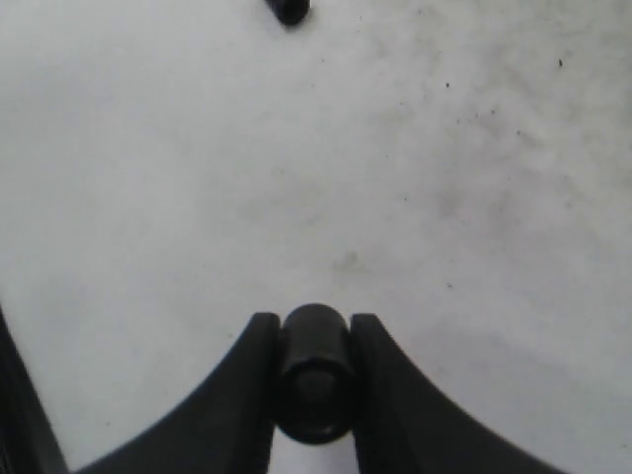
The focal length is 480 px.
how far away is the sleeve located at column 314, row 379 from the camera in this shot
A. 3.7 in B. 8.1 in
A. 3.7 in
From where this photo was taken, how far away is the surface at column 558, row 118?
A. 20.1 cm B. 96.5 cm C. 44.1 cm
A. 20.1 cm
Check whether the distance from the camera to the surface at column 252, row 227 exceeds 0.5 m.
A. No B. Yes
A. No
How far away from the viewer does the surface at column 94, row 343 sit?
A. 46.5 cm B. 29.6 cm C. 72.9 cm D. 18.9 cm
D. 18.9 cm
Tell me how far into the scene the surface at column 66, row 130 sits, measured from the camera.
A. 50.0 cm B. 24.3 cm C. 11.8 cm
B. 24.3 cm
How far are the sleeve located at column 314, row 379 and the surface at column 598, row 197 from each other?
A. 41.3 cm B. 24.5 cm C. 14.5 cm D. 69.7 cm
C. 14.5 cm
